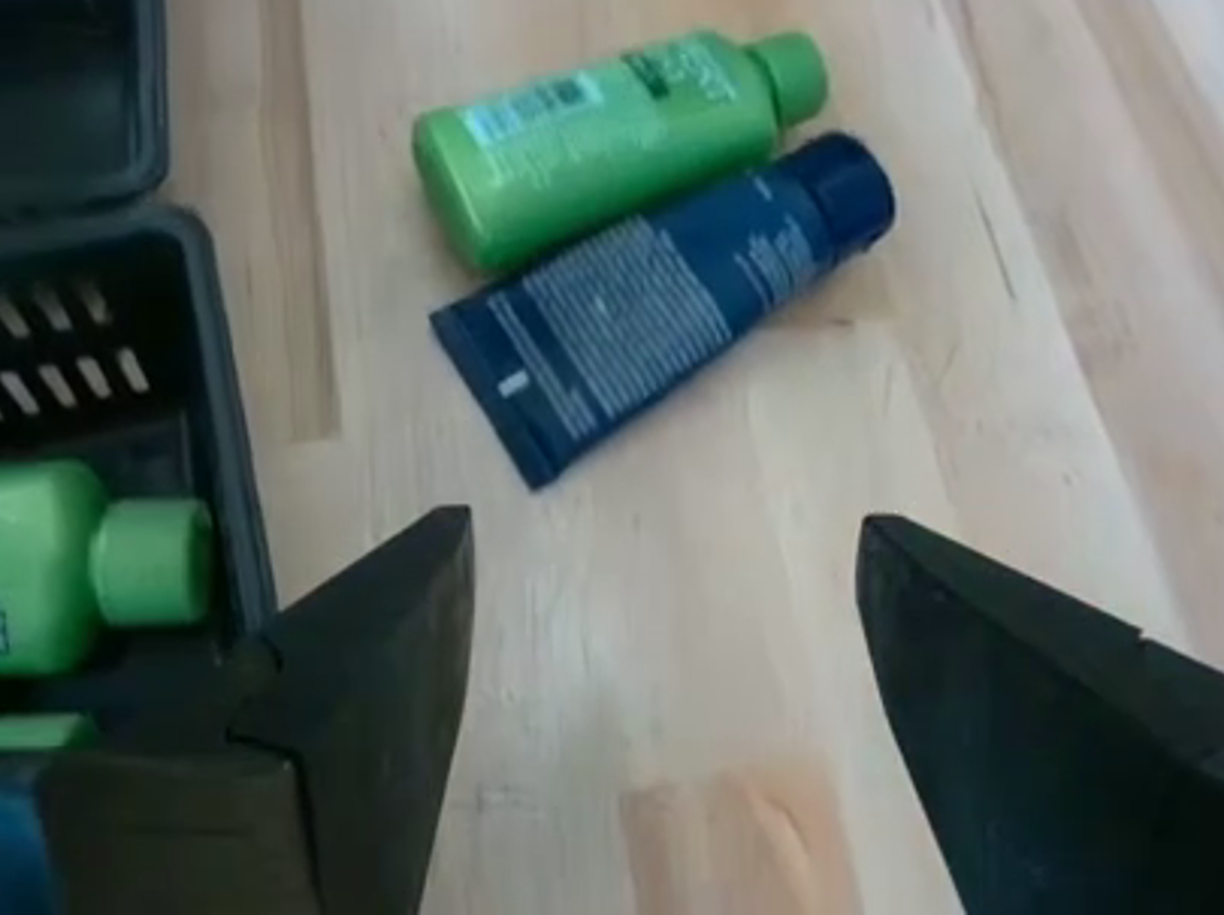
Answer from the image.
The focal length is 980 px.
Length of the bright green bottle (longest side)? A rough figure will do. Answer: About 0.10m
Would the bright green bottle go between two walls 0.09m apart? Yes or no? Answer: Yes
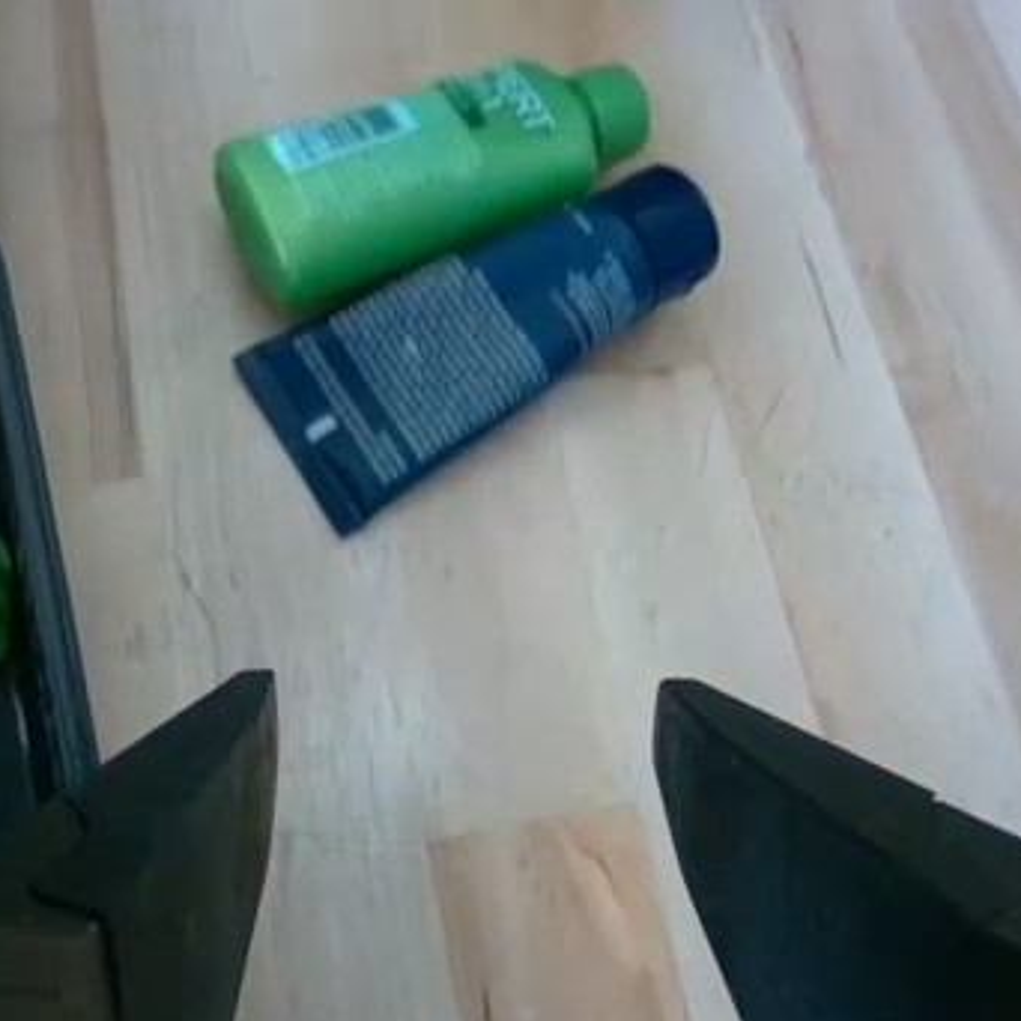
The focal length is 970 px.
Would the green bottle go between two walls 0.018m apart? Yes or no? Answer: No
